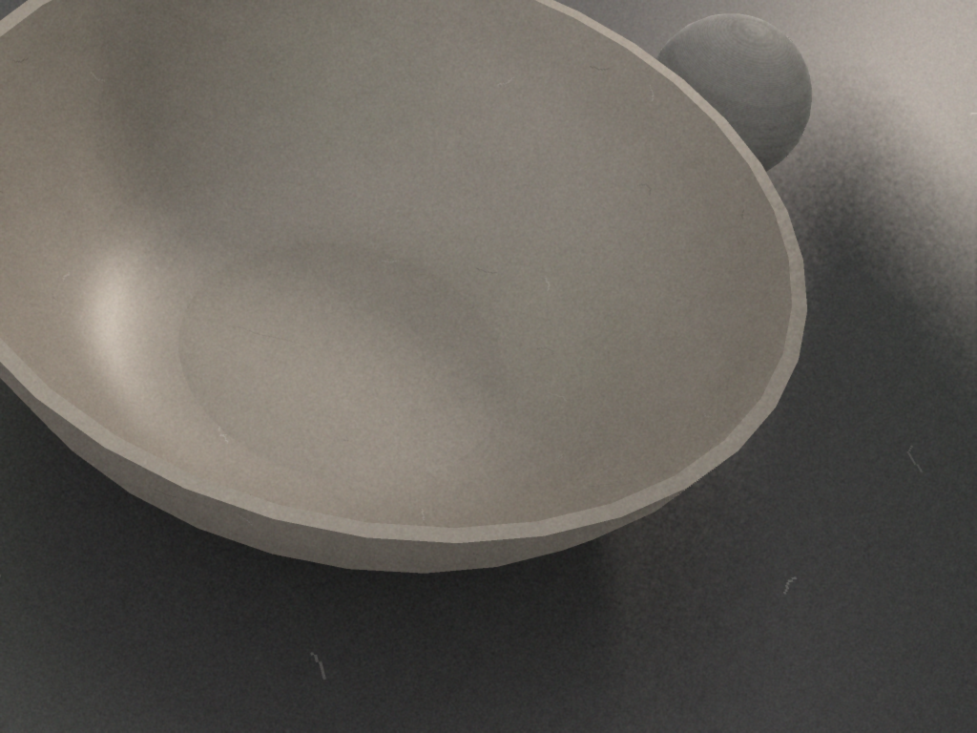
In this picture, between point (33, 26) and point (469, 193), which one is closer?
point (33, 26)

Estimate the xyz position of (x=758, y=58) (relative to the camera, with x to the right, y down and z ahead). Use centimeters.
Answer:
(6.2, -7.1, 40.5)

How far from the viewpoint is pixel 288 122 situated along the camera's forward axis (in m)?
0.386

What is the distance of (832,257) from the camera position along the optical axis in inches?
16.61

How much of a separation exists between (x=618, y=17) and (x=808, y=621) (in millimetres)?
198

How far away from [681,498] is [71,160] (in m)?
0.141

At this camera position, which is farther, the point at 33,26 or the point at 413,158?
the point at 413,158

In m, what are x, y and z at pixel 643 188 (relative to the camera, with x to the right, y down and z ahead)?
(0.033, -0.038, 0.377)

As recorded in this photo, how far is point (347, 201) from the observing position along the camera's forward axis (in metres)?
0.388

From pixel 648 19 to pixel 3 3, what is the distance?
169 millimetres

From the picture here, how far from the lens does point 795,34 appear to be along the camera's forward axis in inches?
19.21

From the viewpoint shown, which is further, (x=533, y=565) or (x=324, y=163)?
(x=324, y=163)

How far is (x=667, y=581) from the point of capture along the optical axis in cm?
34.0

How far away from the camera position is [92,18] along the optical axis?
1.168ft

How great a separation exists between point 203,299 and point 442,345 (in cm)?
5.0

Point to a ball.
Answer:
(746, 79)

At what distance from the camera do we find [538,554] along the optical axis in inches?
11.46

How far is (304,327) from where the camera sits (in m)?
0.360
